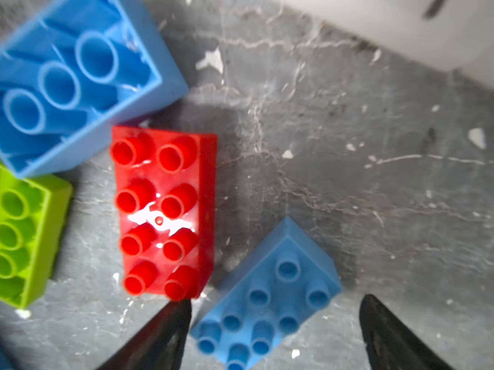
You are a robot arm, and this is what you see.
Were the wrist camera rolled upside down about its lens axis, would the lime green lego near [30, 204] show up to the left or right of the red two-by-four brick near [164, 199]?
Right
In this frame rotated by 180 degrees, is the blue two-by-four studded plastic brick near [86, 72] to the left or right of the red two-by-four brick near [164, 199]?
Right
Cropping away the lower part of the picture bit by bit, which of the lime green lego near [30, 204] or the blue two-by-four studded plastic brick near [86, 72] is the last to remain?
The blue two-by-four studded plastic brick
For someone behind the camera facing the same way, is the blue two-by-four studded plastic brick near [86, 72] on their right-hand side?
No
